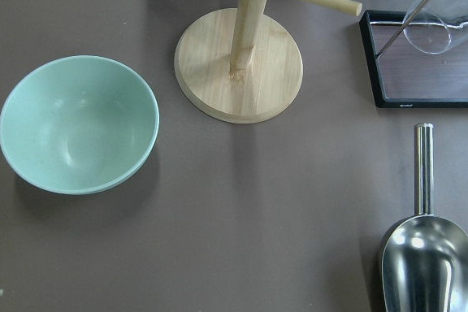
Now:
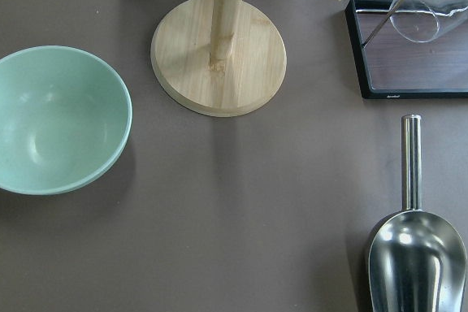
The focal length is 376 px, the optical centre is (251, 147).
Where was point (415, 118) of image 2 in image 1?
[427, 126]
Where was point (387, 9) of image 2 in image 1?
[400, 21]
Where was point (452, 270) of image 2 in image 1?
[463, 274]
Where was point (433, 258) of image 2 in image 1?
[444, 262]
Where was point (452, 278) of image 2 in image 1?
[463, 281]
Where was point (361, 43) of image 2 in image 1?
[375, 54]
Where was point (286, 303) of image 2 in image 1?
[302, 302]
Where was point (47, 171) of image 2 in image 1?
[78, 173]
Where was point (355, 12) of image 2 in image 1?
[369, 24]
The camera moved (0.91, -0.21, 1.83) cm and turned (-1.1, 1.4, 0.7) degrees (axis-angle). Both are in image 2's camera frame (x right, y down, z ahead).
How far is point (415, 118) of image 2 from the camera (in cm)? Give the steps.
In image 1: (427, 126)
Lens distortion: small
Corrected for the turn = (427, 126) rotated by (1.1, -1.4, -0.7) degrees = (416, 117)
Shift in x = 416 − 415 = 1 px, too small to triangulate
Estimated depth ≈ 36.8 cm
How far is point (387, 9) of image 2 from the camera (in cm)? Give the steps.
In image 1: (400, 21)
Lens distortion: small
Corrected for the turn = (400, 21) rotated by (1.1, -1.4, -0.7) degrees = (389, 12)
Shift in y = 12 − 9 = 3 px, too small to triangulate
Estimated depth ≈ 47.4 cm
